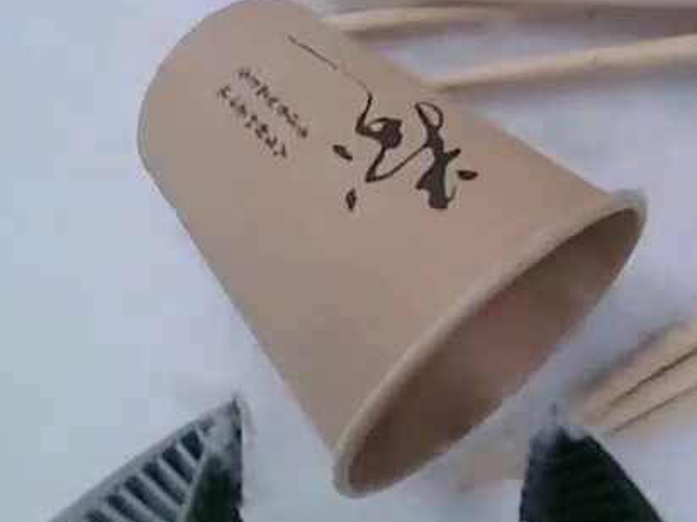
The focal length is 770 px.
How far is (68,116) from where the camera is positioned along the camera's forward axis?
0.21m

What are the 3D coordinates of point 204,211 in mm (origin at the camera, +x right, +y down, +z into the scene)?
(-26, -9, 140)

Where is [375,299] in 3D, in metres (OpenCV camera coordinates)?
(0.004, 0.005, 0.111)

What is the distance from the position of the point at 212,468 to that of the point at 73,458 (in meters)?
0.14

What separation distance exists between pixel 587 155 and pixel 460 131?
4.2 centimetres

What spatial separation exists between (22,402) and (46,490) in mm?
31

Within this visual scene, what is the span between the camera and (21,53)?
0.712ft

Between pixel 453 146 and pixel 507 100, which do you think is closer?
pixel 453 146

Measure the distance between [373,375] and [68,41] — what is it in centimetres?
15.0

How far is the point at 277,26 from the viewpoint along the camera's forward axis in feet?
0.48

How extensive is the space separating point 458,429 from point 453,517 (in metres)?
0.04

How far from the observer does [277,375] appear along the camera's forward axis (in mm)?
198

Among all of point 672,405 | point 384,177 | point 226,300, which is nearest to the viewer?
point 384,177

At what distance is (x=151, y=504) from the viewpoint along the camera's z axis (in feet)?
0.35

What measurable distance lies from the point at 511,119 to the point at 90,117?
0.379 ft

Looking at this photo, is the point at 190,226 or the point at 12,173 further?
the point at 12,173

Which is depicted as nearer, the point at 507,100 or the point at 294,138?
the point at 294,138

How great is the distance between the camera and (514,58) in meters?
0.16

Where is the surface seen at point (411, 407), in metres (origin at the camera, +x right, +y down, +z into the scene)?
(0.013, 0.029, 0.156)

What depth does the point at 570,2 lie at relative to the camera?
0.15 meters

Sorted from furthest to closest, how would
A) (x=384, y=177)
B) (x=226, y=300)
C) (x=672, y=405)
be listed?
(x=226, y=300), (x=672, y=405), (x=384, y=177)

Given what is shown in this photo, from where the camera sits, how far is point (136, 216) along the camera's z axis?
209 millimetres

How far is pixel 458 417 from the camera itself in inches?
6.16
